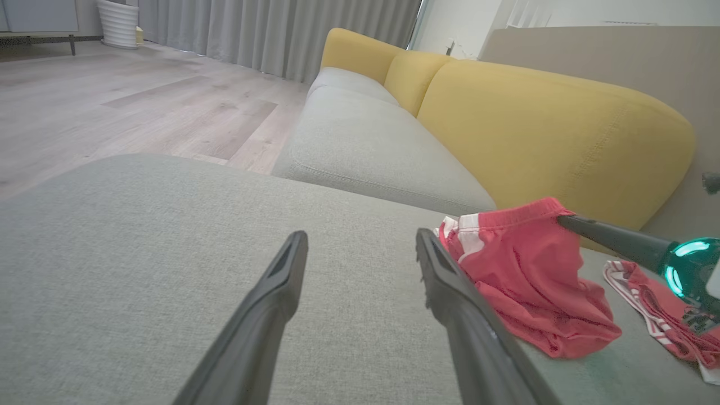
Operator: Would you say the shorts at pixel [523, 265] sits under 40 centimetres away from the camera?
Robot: Yep
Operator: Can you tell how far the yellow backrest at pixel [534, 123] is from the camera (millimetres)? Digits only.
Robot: 705
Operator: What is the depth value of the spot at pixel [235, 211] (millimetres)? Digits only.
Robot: 309
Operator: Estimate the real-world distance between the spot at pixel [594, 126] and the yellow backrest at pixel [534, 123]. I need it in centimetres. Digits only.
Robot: 16
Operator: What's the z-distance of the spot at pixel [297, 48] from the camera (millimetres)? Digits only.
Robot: 3278
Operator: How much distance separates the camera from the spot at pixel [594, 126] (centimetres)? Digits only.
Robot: 56
